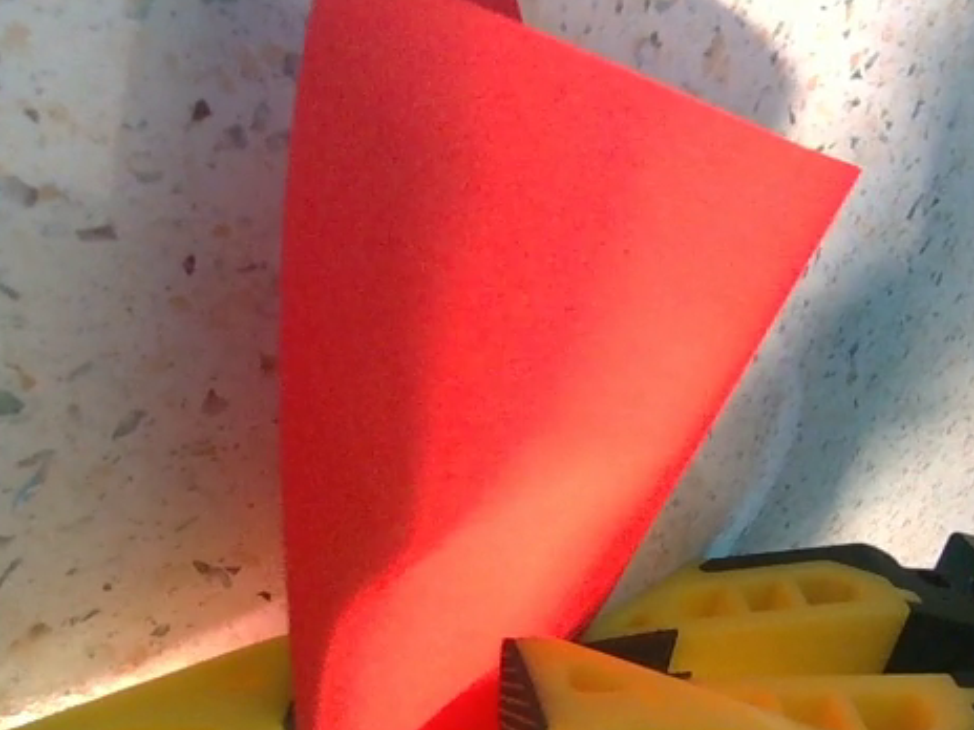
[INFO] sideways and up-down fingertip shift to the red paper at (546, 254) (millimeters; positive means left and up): (-14, +44)
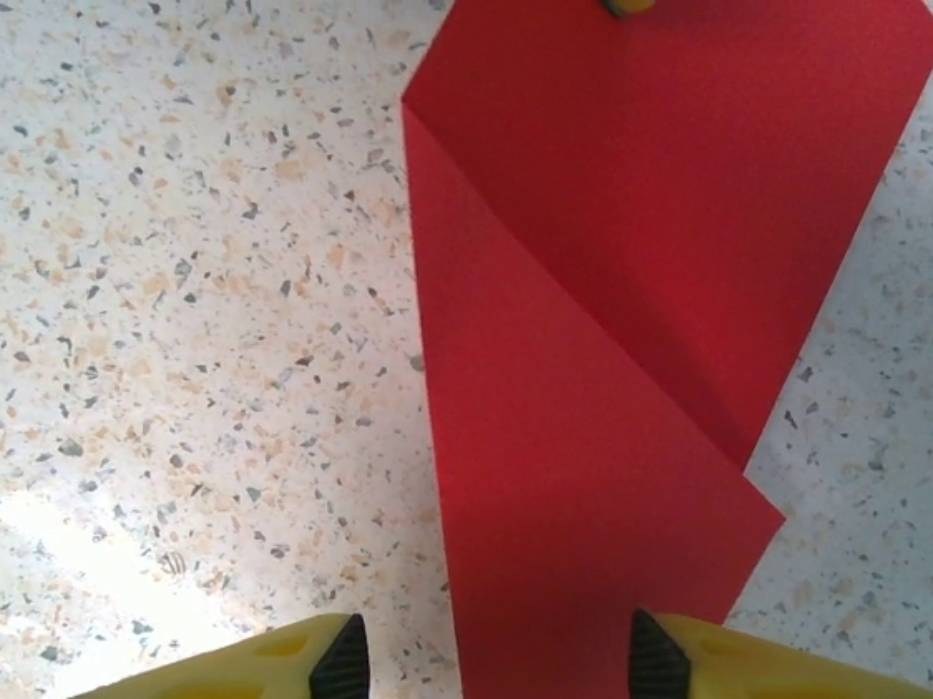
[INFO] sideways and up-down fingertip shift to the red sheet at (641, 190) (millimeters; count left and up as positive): (-29, +53)
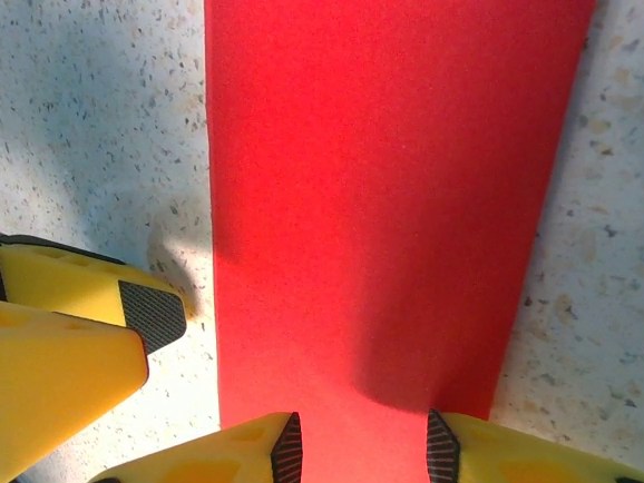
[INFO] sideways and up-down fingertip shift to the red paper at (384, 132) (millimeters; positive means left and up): (-4, +58)
